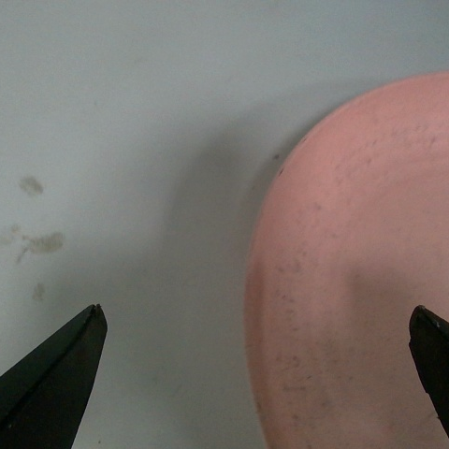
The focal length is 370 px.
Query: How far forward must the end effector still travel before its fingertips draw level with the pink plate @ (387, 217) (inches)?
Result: 2.9 in
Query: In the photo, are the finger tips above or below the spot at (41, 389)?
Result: Above
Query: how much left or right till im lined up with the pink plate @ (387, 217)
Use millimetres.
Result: Right: 70 mm
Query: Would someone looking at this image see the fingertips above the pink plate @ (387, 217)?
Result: No
